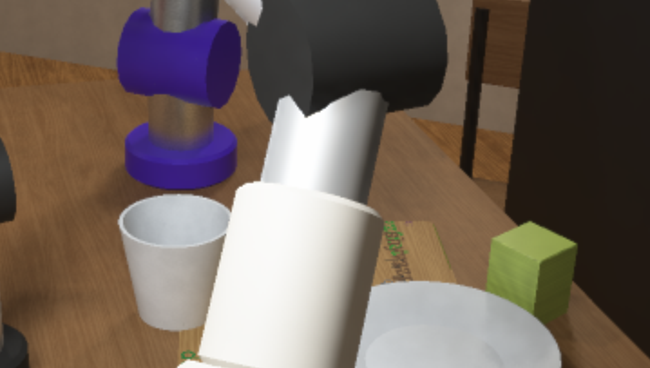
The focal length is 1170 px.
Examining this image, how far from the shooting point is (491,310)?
975mm

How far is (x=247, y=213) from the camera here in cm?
49.2

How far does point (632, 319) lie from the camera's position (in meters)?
1.450

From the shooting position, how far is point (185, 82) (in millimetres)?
1141

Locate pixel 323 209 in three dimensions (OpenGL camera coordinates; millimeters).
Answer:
(-1, -10, -482)

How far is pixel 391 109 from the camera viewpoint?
52.6cm

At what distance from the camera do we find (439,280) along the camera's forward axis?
1.047 meters

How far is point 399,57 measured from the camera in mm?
505

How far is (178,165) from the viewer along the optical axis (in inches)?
46.10

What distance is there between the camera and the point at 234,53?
1189mm
